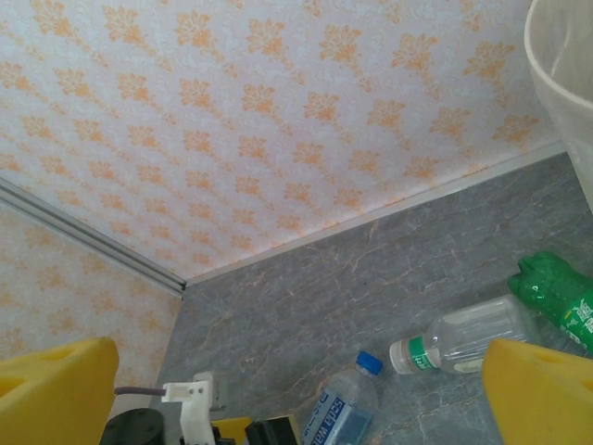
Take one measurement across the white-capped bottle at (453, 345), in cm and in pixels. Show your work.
Actual size: about 16.3 cm
Endpoints: (395, 367), (530, 317)
Size in the image = sqrt((530 - 395)^2 + (367 - 317)^2) = 144 px
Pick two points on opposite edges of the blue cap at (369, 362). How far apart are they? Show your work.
Actual size: about 3.4 cm
Endpoints: (357, 355), (380, 369)
Size in the image = sqrt((380 - 357)^2 + (369 - 355)^2) = 27 px
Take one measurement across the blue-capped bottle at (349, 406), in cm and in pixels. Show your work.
Actual size: about 6.7 cm
Endpoints: (322, 392), (371, 417)
Size in the image = sqrt((371 - 322)^2 + (417 - 392)^2) = 55 px
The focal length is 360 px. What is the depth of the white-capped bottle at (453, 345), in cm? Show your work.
Distance from the camera = focal length * actual size / size in the image = 360 * 16.3 / 144 = 40.8 cm
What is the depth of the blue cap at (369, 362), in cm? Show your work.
Distance from the camera = focal length * actual size / size in the image = 360 * 3.4 / 27 = 45.3 cm
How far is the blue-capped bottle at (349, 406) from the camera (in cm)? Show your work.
Distance from the camera = focal length * actual size / size in the image = 360 * 6.7 / 55 = 43.9 cm
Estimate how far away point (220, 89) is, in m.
0.528
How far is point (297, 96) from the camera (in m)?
0.524
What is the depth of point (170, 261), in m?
0.933
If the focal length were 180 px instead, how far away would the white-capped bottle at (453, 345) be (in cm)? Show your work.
Distance from the camera = focal length * actual size / size in the image = 180 * 16.3 / 144 = 20.4 cm
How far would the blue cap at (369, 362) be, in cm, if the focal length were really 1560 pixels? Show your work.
Distance from the camera = focal length * actual size / size in the image = 1560 * 3.4 / 27 = 196.4 cm
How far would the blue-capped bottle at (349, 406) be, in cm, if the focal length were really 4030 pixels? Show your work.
Distance from the camera = focal length * actual size / size in the image = 4030 * 6.7 / 55 = 490.9 cm
